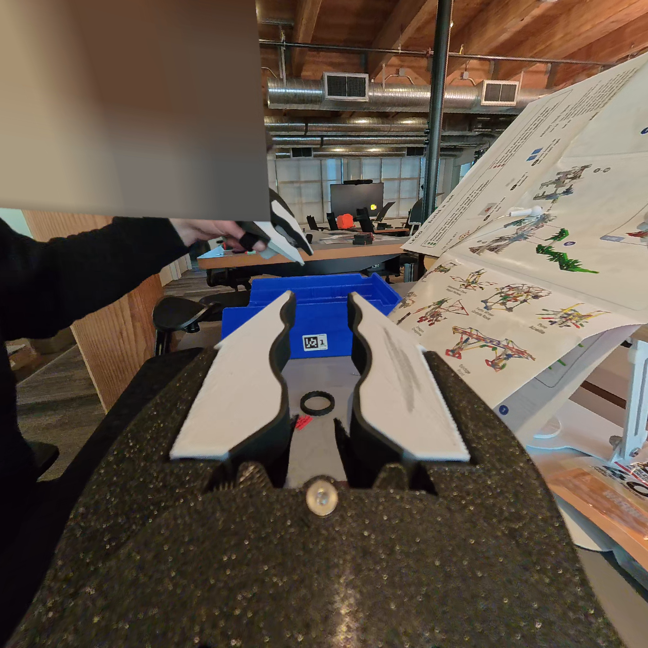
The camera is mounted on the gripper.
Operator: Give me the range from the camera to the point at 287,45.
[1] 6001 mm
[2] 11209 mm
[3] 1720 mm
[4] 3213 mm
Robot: [4] 3213 mm
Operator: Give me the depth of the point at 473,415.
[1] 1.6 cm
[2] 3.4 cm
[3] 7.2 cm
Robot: [3] 7.2 cm
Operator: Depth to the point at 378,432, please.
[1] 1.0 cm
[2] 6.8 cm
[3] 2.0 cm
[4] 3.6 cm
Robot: [2] 6.8 cm
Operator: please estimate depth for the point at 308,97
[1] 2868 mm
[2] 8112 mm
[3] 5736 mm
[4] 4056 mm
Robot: [4] 4056 mm
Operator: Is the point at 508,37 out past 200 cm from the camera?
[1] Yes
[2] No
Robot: [1] Yes
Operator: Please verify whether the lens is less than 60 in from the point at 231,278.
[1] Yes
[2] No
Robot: [2] No
